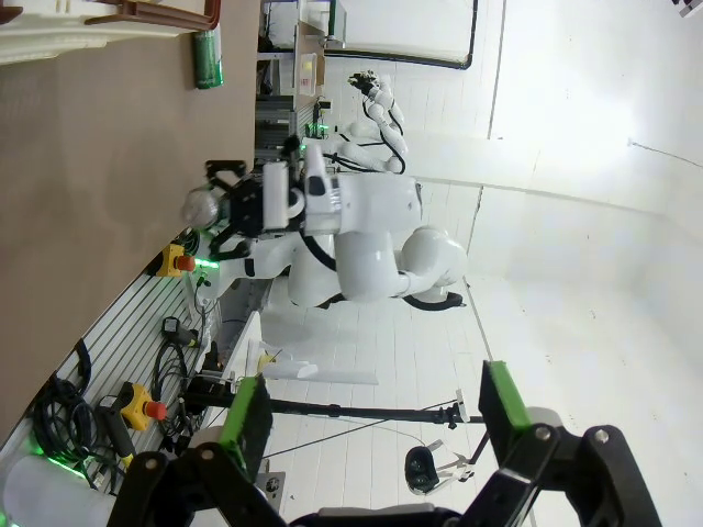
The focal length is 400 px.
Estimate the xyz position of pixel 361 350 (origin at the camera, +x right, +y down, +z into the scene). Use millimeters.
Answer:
(89, 779, 3782)

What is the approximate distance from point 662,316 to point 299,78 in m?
5.255

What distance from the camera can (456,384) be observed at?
3.418m

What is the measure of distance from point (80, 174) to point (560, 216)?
203.61 inches

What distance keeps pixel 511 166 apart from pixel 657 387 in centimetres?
304.5

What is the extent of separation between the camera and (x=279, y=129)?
2987 millimetres

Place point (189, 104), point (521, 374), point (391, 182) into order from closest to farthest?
1. point (391, 182)
2. point (189, 104)
3. point (521, 374)

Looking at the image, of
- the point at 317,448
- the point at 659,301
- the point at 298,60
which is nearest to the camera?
the point at 298,60

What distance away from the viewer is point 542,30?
3.549 meters

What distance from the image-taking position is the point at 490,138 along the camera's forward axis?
4222 millimetres

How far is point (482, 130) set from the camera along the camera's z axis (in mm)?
4182

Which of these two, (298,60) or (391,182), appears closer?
(391,182)

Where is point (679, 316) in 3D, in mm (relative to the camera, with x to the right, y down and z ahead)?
(4215, 604, 3879)

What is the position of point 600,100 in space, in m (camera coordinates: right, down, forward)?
(2.983, -2.043, 3.843)

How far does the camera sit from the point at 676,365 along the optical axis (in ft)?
11.475

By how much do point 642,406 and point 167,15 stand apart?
14.386 feet

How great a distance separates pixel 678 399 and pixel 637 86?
3718 mm

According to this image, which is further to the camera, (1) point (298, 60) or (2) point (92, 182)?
(1) point (298, 60)

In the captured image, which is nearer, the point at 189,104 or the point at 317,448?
the point at 189,104

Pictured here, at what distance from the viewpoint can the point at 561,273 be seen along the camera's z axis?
4.958 m

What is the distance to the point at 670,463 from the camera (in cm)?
240.8

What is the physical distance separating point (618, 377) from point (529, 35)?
3.827 meters

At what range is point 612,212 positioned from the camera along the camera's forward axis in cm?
447.7
